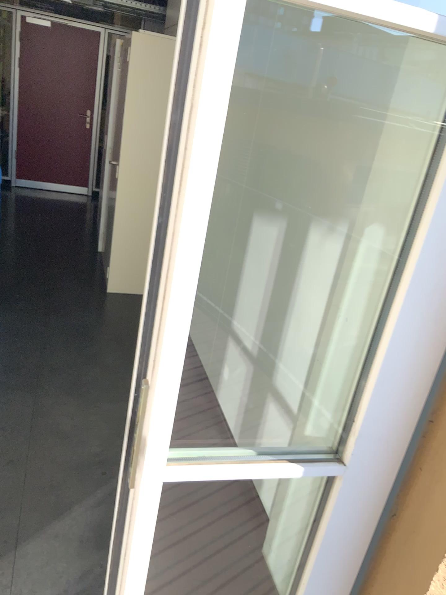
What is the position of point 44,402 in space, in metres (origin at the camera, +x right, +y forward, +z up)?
(-0.92, 2.55, -0.54)

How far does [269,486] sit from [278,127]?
1.45 metres

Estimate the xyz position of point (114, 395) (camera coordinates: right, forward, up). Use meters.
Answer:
(-0.60, 2.71, -0.54)

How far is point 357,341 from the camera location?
1.41 meters

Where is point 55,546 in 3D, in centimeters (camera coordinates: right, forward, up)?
(-61, 180, -90)

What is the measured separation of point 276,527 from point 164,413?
3.63 ft

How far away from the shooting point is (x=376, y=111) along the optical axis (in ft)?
4.77

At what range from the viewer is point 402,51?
137 centimetres

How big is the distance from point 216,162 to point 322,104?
1.23 meters

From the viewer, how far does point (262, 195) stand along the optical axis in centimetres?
234

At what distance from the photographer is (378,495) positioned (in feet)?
3.55

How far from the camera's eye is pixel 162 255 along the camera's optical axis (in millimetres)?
746

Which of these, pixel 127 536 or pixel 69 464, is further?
pixel 69 464

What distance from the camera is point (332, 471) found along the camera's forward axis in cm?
101

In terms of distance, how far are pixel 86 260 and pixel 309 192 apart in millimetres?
3265

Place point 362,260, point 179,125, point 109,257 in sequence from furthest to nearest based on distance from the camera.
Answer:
point 109,257
point 362,260
point 179,125

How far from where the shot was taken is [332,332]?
1.56m

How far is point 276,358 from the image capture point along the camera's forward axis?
2051mm

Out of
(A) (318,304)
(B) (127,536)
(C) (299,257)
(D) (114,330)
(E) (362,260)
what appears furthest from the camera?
(D) (114,330)

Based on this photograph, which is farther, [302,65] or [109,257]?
[109,257]

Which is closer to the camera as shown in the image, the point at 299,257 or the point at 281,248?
the point at 299,257

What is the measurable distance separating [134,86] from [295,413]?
9.71ft

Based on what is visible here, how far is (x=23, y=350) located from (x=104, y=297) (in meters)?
1.06
